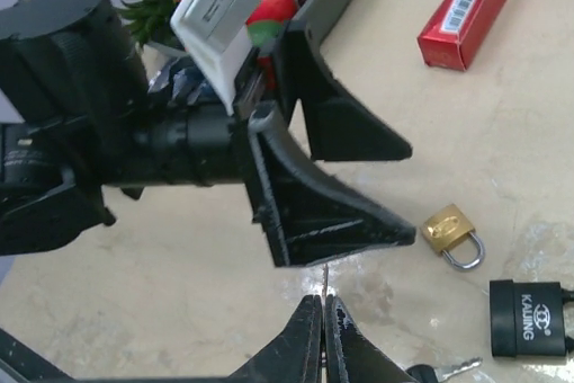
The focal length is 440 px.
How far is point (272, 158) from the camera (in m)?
0.221
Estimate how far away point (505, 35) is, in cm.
43.5
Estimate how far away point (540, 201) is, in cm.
35.8
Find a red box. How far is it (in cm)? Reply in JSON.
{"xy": [450, 39], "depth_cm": 40.9}
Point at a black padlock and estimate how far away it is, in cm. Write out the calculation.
Position in the image: (526, 310)
Edge pixels: (561, 286), (561, 356)
Span in pixels = 356 - 286 = 70 px
True span: about 4.8 cm
Distance from the camera = focal length * true span / span in pixels = 440 * 4.8 / 70 = 30.2 cm
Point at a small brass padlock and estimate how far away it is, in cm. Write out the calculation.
Position in the image: (448, 228)
Edge pixels: (434, 214), (477, 266)
Span in pixels = sqrt((477 - 434)^2 + (266 - 214)^2) = 67 px
True span: about 5.8 cm
Distance from the camera = focal length * true span / span in pixels = 440 * 5.8 / 67 = 38.1 cm
